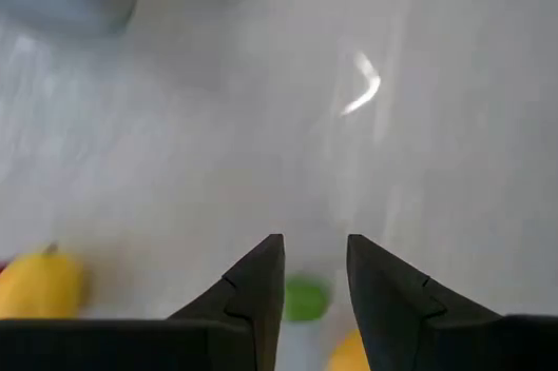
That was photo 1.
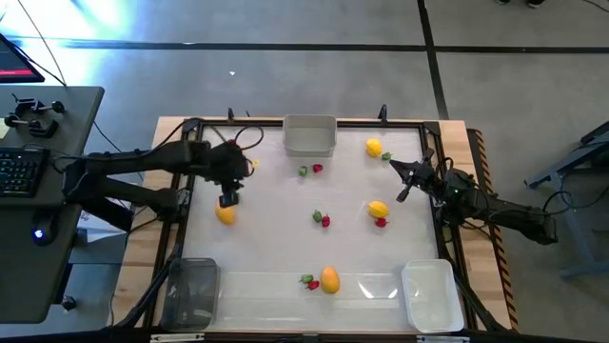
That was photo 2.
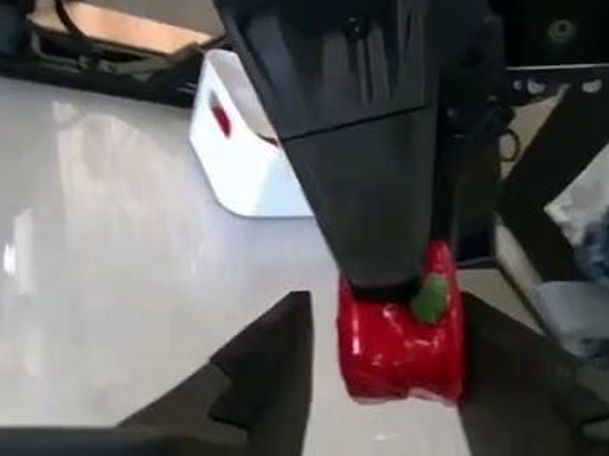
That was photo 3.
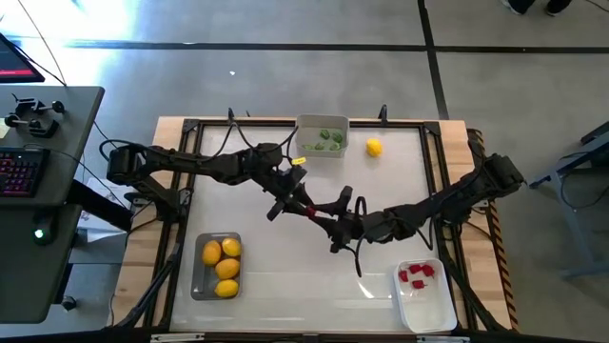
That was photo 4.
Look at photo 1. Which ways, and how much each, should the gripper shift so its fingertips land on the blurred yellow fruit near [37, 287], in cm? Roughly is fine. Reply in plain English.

Expressed in the hand's own frame, the displacement to the blurred yellow fruit near [37, 287] is 16 cm to the left, 7 cm down and 8 cm forward.

